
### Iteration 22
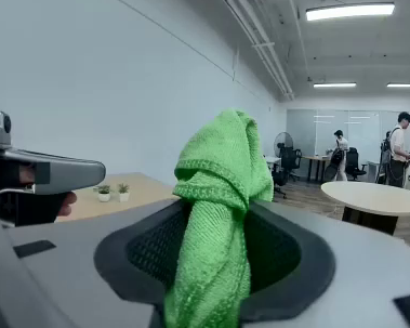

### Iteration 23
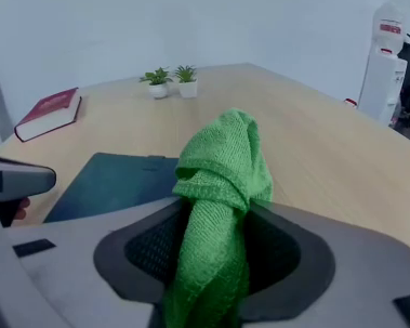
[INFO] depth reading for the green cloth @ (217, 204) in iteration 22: 0.089 m
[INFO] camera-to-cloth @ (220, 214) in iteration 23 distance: 0.086 m
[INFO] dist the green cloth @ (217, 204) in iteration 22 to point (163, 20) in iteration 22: 1.938 m
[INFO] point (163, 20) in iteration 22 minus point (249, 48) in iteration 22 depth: -1.634 m
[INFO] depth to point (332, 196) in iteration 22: 1.093 m
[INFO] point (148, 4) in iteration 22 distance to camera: 1.075 m
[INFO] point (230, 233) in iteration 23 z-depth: 0.088 m
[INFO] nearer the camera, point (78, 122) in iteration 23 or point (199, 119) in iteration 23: Point (199, 119) in iteration 23
